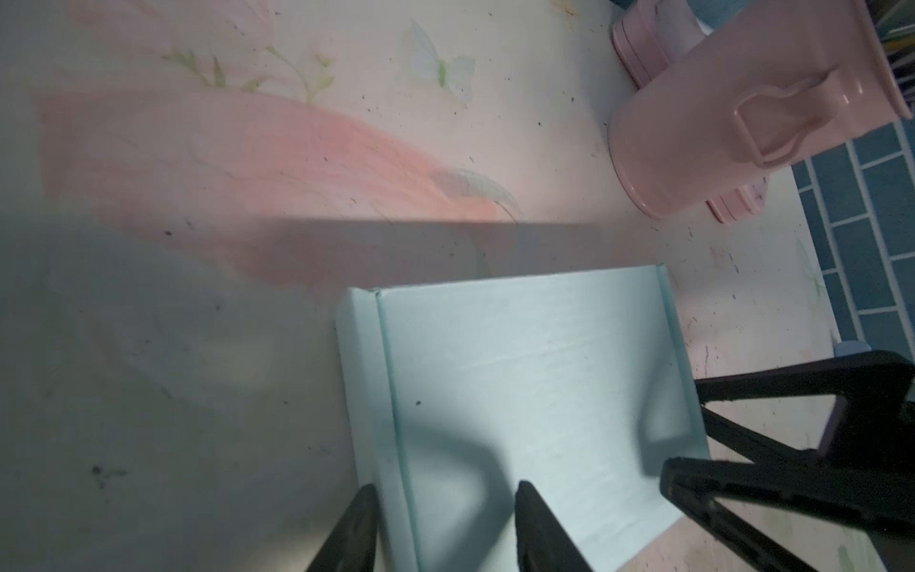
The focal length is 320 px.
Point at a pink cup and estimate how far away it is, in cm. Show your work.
Position in the image: (783, 86)
Edge pixels: (717, 29), (774, 169)
Size in pixels = √((774 - 717)² + (169 - 29)²) = 151 px
Physical size ≈ 8.3 cm
Depth = focal length × physical size / size in pixels = 320 × 8.3 / 151 = 17.6 cm
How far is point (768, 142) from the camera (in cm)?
17.8
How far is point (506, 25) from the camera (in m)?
0.207
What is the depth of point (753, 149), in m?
0.182
